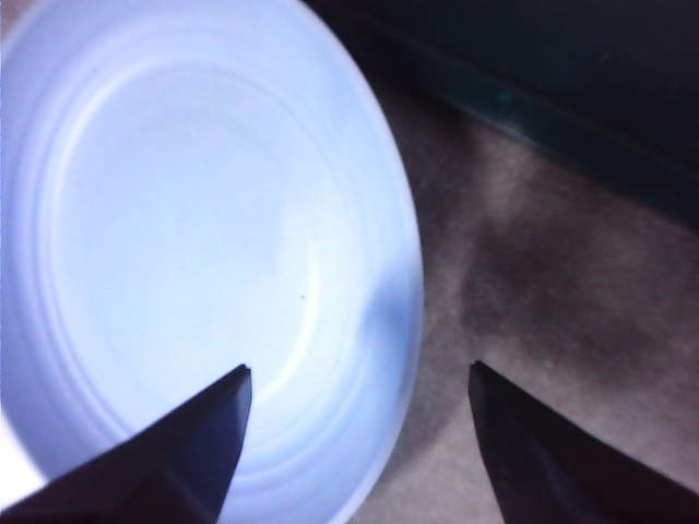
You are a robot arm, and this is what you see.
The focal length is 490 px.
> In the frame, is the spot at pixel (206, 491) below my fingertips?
yep
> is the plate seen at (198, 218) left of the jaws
yep
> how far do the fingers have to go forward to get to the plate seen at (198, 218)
60 millimeters
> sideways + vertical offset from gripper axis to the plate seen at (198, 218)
left: 56 millimeters, up: 24 millimeters
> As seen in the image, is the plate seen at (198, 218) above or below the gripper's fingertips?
above
